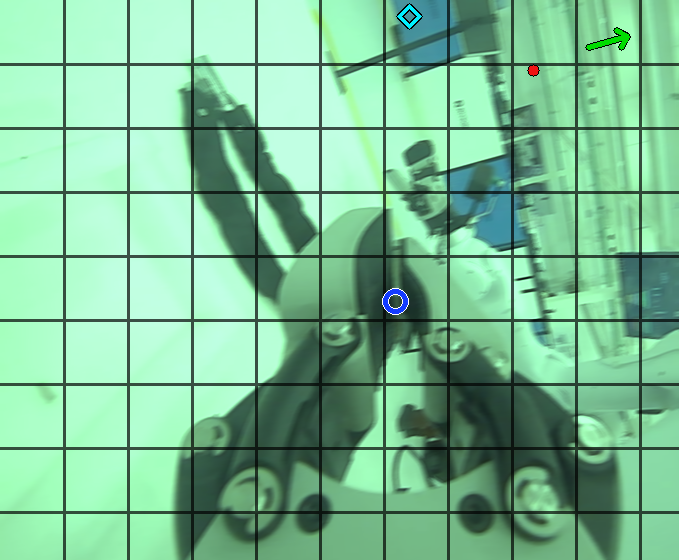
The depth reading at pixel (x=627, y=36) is 359.5 centimeters.
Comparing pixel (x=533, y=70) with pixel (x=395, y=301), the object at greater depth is pixel (x=533, y=70).
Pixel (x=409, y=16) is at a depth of 354.4 centimeters.
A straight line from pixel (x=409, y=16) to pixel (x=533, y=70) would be 164.7 centimeters long.
